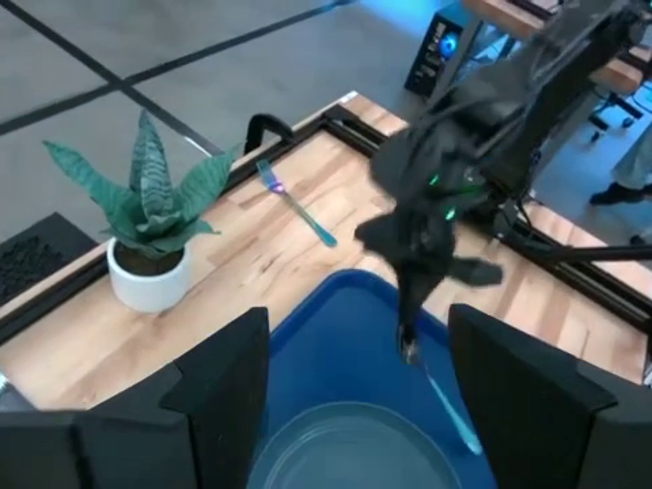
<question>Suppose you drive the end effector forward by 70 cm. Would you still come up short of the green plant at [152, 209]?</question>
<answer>No.</answer>
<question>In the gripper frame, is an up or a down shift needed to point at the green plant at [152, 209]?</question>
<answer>Down.</answer>
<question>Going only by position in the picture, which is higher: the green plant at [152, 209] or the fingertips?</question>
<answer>The green plant at [152, 209].</answer>
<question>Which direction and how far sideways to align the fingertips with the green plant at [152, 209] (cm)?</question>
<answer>Left by 20 cm.</answer>
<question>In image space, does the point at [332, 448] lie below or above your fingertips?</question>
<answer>Below.</answer>
